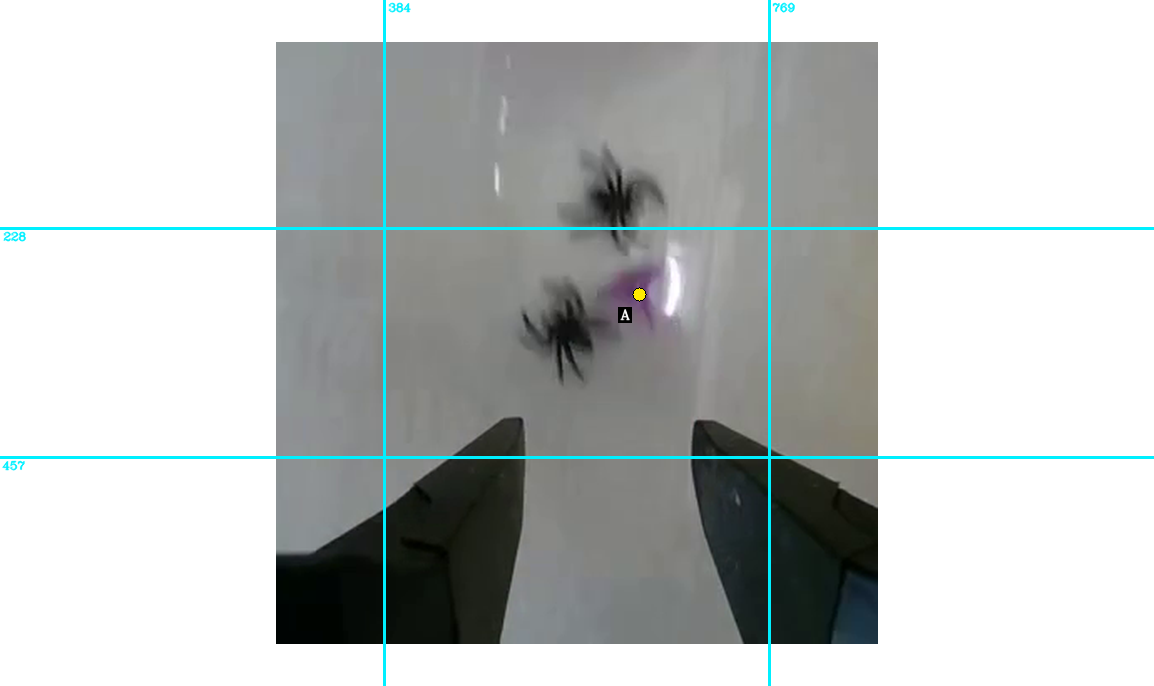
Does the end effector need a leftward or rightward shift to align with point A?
right

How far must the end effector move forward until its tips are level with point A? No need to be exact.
8 cm

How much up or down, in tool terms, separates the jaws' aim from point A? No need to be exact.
up: 1 cm

